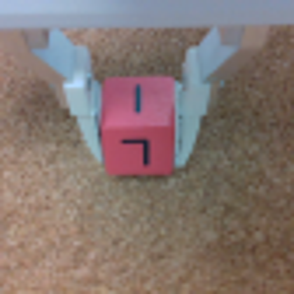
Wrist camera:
**Question:** Along the viewing direction, how far away is the pink block near (138, 124), in cm? Leave out the unit.
**Answer:** 17.3

**Question:** Do you know how wide the pink block near (138, 124) is, in cm? Leave out the unit.
**Answer:** 3.3

**Question:** Guess the length of the pink block near (138, 124). (Unit: cm) Leave out the unit.
**Answer:** 5.0

